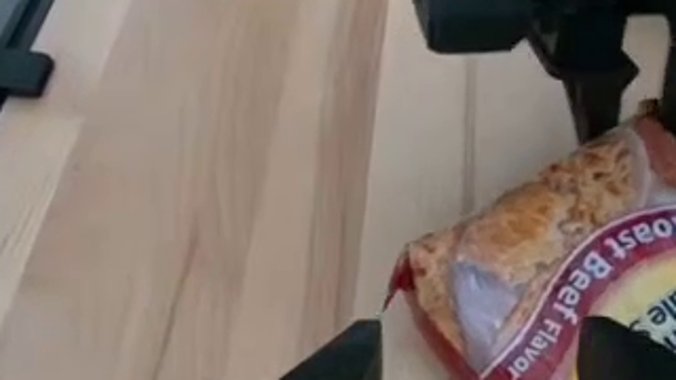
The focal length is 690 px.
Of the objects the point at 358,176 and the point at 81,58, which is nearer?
the point at 358,176

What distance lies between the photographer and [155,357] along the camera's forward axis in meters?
0.265

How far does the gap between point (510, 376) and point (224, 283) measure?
0.122 metres

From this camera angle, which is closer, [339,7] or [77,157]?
[77,157]

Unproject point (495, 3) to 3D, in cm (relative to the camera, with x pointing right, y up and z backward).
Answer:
(4.8, 5.7, -20.8)

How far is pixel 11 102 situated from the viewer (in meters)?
0.351

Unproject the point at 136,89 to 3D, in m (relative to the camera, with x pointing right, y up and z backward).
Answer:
(-0.096, 0.048, -0.347)

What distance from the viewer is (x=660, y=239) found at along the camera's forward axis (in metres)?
0.222

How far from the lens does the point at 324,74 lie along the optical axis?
340 millimetres

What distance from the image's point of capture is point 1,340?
0.908 ft

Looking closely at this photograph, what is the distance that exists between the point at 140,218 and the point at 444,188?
0.131 m

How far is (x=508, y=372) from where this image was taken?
21.2 centimetres

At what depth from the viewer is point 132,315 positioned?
0.276 meters

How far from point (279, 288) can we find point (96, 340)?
0.238ft

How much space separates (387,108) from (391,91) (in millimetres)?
11

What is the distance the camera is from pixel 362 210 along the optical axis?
0.292m

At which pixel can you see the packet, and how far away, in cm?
(664,281), 21.5 cm
